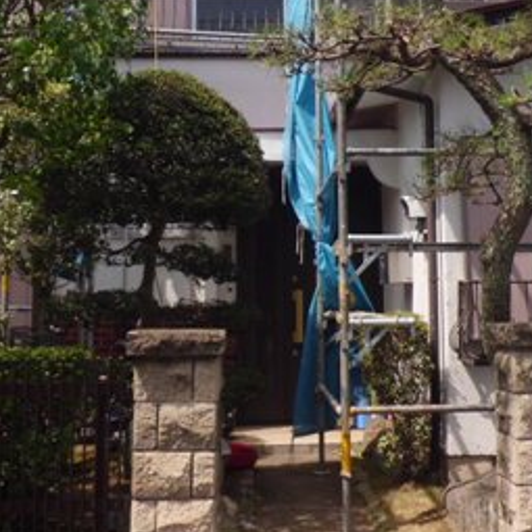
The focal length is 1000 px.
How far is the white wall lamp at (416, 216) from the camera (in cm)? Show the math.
Endpoints: (409, 195), (422, 239)
Real size ≈ 29.4 cm
Size in the image = √((422 − 409)² + (239 − 195)²) = 46 px
Distance = focal length × real size / size in the image = 1000 × 29.4 / 46 = 639.1 cm
